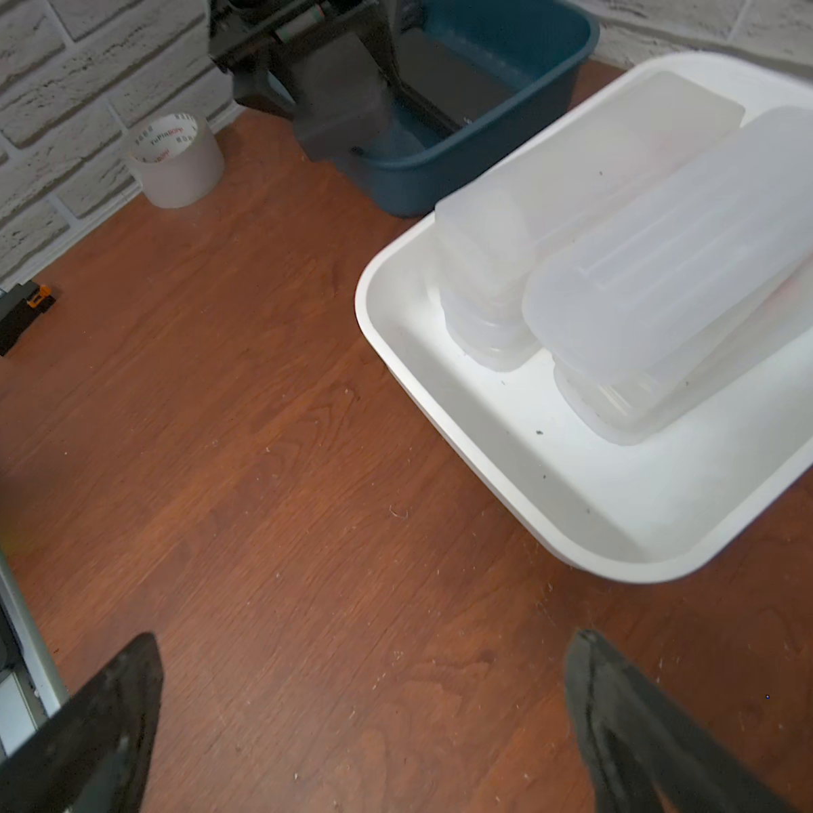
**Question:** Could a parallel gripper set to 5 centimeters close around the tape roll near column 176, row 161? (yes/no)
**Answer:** No

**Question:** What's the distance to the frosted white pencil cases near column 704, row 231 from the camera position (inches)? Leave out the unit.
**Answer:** 10.2

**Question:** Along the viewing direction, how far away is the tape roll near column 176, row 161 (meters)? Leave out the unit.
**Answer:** 0.464

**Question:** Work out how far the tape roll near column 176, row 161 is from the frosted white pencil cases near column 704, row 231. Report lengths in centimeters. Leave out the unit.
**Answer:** 45.8

